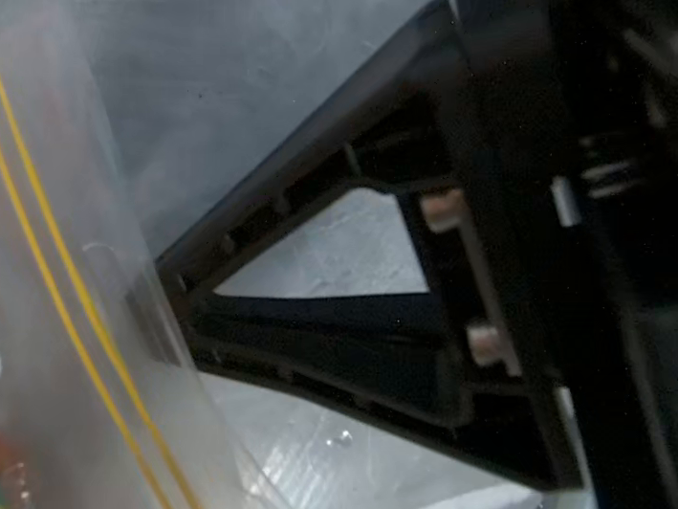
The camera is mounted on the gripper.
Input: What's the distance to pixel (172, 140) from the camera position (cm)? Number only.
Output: 18.2
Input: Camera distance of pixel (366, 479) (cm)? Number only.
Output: 18.9
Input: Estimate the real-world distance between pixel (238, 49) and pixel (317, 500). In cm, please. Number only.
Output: 12.9
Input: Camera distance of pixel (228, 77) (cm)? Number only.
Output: 19.9
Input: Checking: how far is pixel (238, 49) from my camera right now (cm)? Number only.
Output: 20.4
